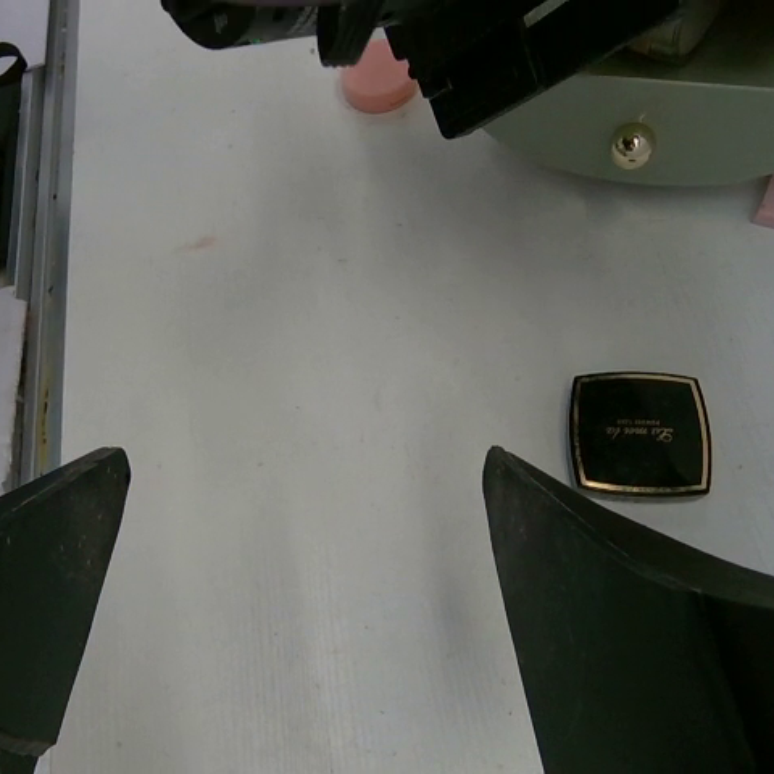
Side to side, the width of the black-gold square compact is about 6.6cm.
Measured from the camera, the black-gold square compact is 32.1cm away.
